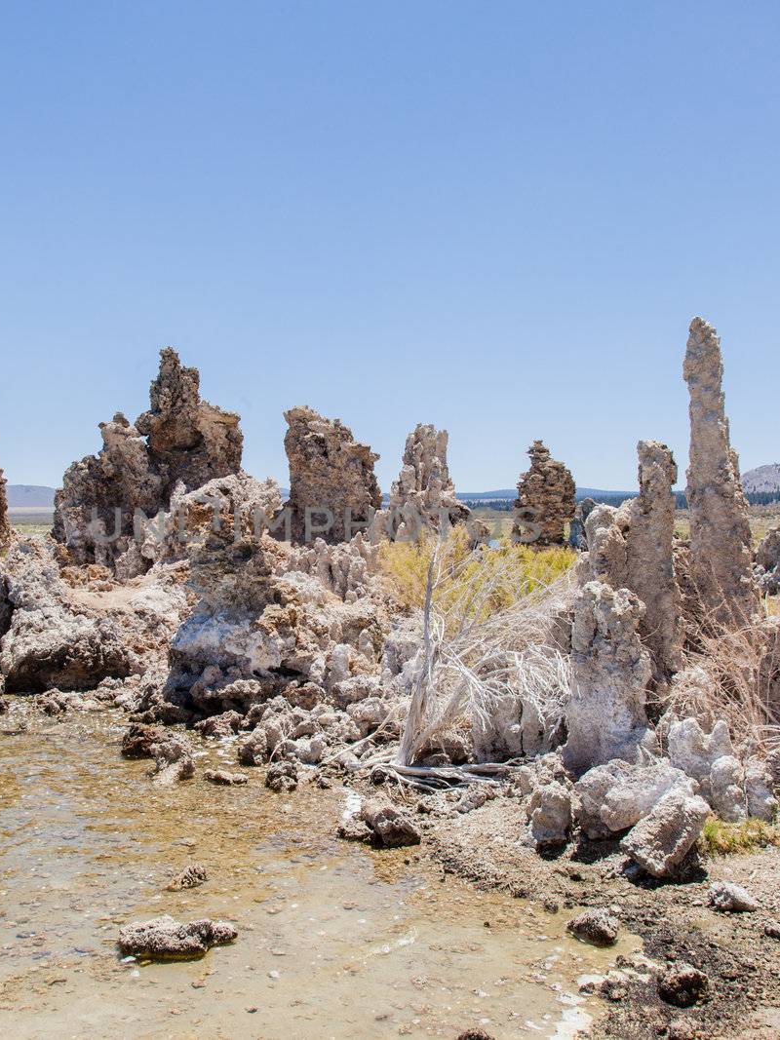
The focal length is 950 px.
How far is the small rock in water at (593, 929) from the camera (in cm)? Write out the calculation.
Opposite edges: (566, 927), (619, 927)
Actual size ~ 29.9 cm
Apparent size = 619 - 566 = 53 px
Distance = focal length * actual size / apparent size = 950 * 29.9 / 53 = 535.9 cm
